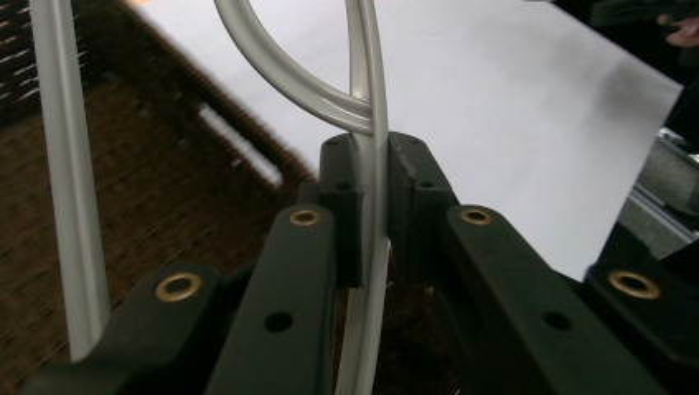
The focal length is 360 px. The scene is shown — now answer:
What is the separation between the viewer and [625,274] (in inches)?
2.54

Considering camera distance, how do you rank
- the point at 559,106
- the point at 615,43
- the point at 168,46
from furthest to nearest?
the point at 615,43
the point at 559,106
the point at 168,46

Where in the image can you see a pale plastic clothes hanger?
(292,69)

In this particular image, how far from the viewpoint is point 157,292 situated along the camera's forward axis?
0.202 feet

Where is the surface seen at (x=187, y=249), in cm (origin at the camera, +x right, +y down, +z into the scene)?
(-11.7, 3.7, 25.7)

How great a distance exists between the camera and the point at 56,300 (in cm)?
22.7

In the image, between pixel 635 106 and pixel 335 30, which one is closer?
pixel 335 30

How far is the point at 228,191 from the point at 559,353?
256mm

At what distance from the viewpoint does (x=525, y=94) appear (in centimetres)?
41.7

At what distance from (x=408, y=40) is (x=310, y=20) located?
114 millimetres

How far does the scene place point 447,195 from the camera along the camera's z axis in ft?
0.277

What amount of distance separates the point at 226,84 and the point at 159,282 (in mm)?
307

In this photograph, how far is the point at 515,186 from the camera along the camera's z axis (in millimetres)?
351

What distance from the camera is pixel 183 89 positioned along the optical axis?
0.215 meters

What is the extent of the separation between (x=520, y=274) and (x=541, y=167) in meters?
0.354

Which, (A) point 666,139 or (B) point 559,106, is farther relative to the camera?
(A) point 666,139

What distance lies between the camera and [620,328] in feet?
0.188

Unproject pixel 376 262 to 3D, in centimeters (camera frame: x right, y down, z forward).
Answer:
(0.8, 1.9, 10.4)
